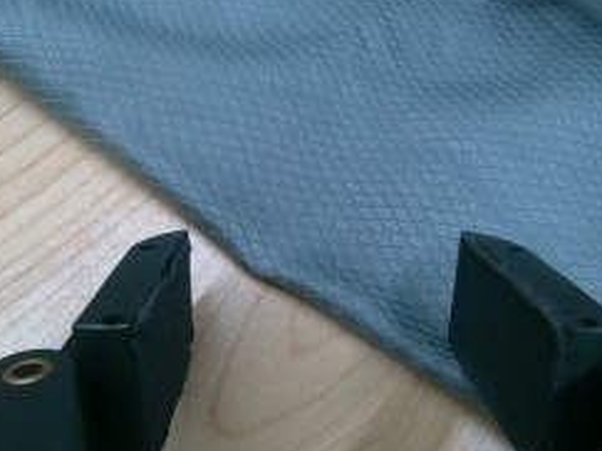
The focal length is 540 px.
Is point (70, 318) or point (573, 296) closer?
point (573, 296)

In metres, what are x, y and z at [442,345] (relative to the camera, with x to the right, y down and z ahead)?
(0.028, 0.024, 0.108)

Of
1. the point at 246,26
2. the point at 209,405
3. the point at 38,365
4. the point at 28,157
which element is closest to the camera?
the point at 38,365

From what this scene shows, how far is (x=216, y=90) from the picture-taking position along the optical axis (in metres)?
0.132

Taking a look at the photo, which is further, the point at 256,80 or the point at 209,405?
the point at 256,80

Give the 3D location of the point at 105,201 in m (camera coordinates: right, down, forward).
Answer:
(-0.044, -0.005, 0.119)

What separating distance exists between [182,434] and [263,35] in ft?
0.329

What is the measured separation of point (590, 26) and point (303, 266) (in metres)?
0.106

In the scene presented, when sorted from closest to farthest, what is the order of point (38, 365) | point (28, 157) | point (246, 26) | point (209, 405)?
point (38, 365), point (209, 405), point (28, 157), point (246, 26)

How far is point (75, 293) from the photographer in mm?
109

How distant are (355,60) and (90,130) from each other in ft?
0.224

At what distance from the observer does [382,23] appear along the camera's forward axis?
5.79 inches

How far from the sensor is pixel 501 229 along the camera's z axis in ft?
0.398

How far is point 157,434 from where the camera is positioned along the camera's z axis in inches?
2.86

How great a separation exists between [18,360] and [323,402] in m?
0.057

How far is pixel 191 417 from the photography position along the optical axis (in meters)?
0.099

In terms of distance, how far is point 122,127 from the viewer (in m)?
0.124

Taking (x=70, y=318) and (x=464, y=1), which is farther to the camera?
(x=464, y=1)

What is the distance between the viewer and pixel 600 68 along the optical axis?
144 mm

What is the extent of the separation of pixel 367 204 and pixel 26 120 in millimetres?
84

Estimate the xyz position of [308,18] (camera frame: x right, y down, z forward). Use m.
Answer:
(0.002, -0.055, 0.146)

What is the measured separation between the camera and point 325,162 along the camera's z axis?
12.6 centimetres

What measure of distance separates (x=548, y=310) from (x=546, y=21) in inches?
4.32
